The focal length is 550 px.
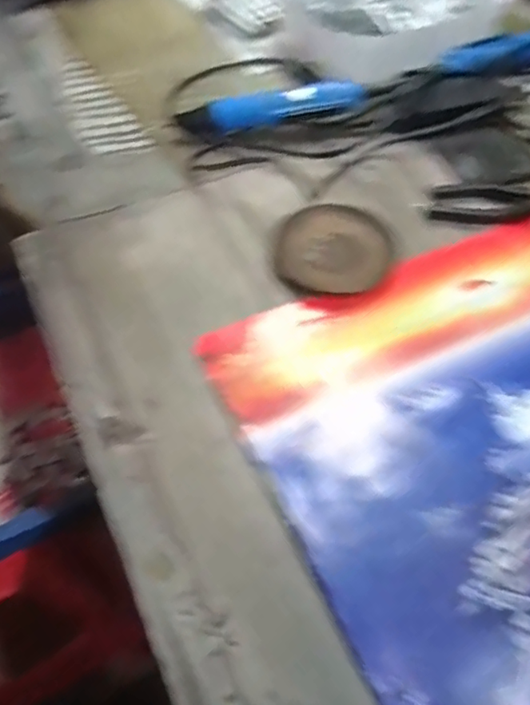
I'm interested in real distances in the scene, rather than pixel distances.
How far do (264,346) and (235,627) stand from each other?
0.213 metres

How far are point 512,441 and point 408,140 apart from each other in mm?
374

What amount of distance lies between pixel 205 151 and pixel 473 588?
0.500 metres

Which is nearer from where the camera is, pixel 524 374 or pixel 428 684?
pixel 428 684

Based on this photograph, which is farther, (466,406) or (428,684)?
(466,406)

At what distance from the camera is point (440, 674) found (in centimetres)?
32.1

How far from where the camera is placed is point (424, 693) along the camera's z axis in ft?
1.035

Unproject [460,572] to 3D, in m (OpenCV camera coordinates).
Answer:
(0.126, 0.142, 0.356)

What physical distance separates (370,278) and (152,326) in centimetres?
20.1

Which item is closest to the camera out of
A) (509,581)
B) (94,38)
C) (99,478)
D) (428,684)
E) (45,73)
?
(428,684)

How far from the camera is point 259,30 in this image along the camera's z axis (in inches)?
31.20

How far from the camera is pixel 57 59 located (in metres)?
0.743

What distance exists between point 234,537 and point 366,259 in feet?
0.938

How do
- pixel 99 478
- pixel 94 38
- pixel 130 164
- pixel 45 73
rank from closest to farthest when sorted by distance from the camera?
pixel 99 478 → pixel 130 164 → pixel 45 73 → pixel 94 38

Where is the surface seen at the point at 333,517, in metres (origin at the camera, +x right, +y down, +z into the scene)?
(0.047, 0.113, 0.375)

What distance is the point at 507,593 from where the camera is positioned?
348 mm

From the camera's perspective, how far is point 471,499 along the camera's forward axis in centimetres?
38.6

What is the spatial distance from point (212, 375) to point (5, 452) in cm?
28.2

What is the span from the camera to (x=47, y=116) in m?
0.659

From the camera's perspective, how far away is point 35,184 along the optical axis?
0.579 metres

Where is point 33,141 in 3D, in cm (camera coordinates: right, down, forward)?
(-26.2, -24.0, 62.8)

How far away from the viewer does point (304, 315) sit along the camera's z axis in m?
0.482

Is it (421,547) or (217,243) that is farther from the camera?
(217,243)
